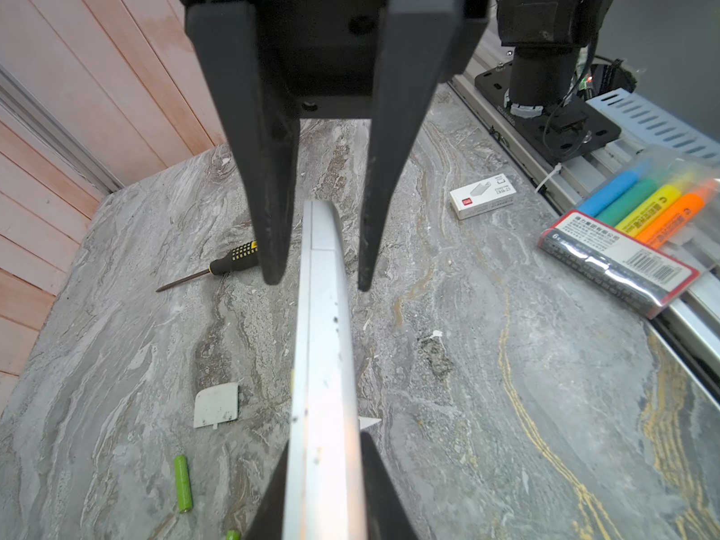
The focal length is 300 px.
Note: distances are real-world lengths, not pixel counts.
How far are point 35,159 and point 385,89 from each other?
0.772 m

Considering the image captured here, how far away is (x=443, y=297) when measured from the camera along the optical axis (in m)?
0.297

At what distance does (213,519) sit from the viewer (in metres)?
0.233

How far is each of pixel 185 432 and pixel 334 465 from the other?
29.7cm

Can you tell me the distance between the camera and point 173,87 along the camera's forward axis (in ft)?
1.840

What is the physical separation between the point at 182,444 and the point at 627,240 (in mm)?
424

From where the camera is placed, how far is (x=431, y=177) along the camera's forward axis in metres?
0.388

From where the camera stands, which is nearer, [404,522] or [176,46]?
[404,522]

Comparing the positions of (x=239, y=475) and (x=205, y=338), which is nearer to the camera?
(x=239, y=475)

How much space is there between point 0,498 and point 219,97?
1.611ft

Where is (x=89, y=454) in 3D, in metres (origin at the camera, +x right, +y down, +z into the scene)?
(-0.289, 0.184, 0.288)

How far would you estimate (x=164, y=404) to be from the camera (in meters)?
0.300

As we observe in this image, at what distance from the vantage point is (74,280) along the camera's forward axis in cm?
46.5

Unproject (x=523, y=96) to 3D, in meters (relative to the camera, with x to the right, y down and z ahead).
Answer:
(0.187, -0.188, 0.381)

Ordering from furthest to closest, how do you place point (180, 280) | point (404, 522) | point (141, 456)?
point (180, 280) > point (141, 456) > point (404, 522)

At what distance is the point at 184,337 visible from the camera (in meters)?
0.343

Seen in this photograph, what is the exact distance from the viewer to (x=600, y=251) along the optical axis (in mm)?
269

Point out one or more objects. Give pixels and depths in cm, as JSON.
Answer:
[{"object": "screwdriver", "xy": [227, 261], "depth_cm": 36.7}, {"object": "box", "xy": [483, 195], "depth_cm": 33.3}]
